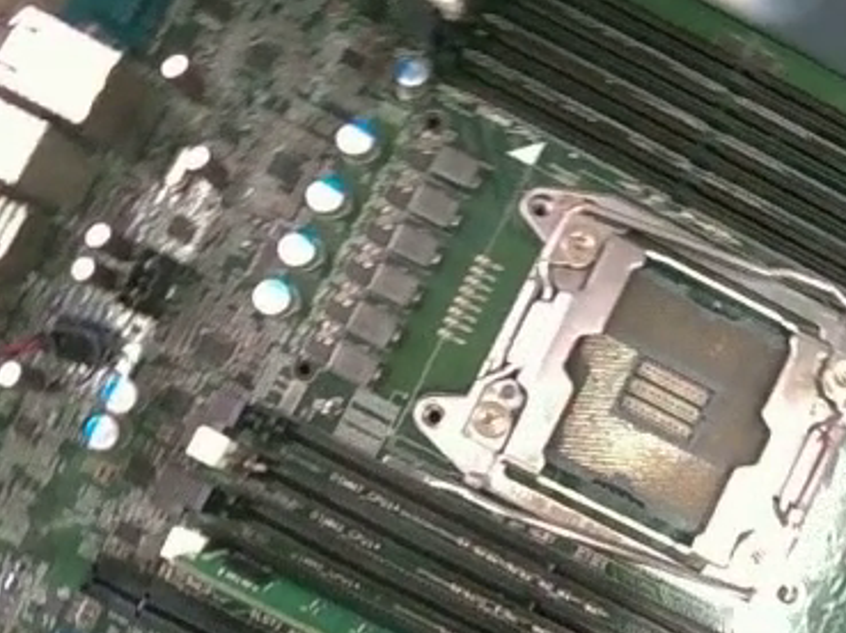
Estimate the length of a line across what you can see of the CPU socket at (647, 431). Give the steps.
Actual size ≈ 7.5 cm
Edge pixels: (603, 541), (721, 248)
Size in the image = sqrt((721 - 603)^2 + (541 - 248)^2) = 316 px
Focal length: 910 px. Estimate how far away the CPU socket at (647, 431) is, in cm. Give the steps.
Distance from the camera = focal length * actual size / size in the image = 910 * 7.5 / 316 = 21.6 cm
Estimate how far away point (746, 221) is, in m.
0.215
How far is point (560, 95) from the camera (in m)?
0.219
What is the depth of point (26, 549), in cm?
21.2
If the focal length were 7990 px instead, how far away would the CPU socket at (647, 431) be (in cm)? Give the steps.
Distance from the camera = focal length * actual size / size in the image = 7990 * 7.5 / 316 = 189.6 cm
